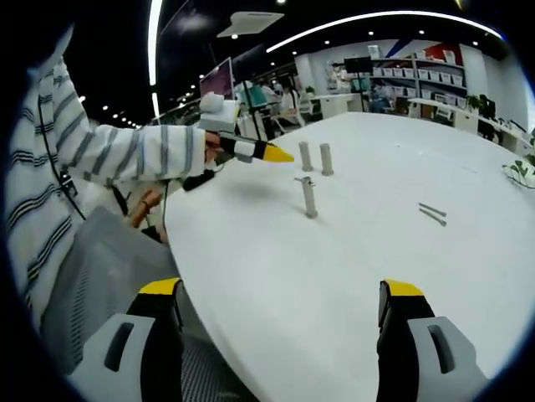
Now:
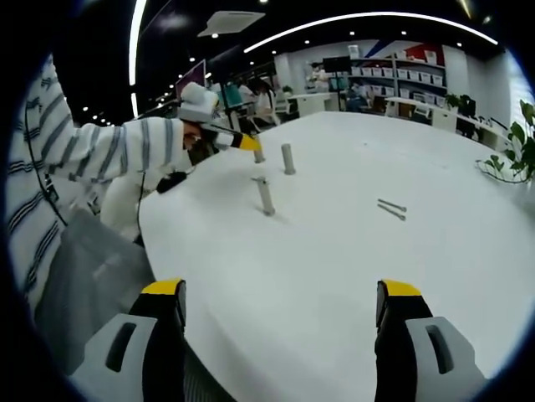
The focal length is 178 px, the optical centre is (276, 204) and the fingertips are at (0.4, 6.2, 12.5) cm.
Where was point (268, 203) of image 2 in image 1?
[311, 205]
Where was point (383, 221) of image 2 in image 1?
[424, 226]
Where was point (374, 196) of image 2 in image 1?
[413, 200]
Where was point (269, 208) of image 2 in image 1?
[312, 210]
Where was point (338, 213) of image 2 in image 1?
[382, 217]
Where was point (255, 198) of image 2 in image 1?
[297, 199]
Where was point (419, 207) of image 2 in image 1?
[458, 212]
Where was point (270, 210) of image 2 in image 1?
[312, 213]
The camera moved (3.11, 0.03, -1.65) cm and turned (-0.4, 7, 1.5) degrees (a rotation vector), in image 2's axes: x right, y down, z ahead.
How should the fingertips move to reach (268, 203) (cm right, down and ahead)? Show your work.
Match in image 1: (311, 205)
Lens distortion: small
With the camera's turn undone = (311, 205) rotated by (0.4, -7, -1.5) degrees = (289, 203)
Disparity in x = 289 - 268 = 21 px
Pixels from centre = 289 - 276 = 13 px
Depth = (focal length * move right - pixels from centre * move ahead) / disparity = (178 * 3.11 - 13 * (-1.65)) / 21 = (553.58 - (-21.45)) / 21 = 575.03 / 21 = 27.4 cm
Right of the camera ≈ -1.1 cm
Down from the camera ≈ -0.3 cm
Offset = (right, down, depth) - fingertips = (-1.1, -0.3, 27.4) - (0.4, 6.2, 12.5) = (-1.5, -6.5, 14.9) cm
Between the fingers? no
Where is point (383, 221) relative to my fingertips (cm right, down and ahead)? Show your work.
Match in image 1: (424, 226)
Lens distortion: too large to triangulate
Depth ≈ 22.1 cm
Right of the camera ≈ 15.5 cm
Down from the camera ≈ 2.4 cm
Offset = (right, down, depth) - fingertips = (15.5, 2.4, 22.1) - (0.4, 6.2, 12.5) = (15.1, -3.8, 9.6) cm
Between the fingers? no
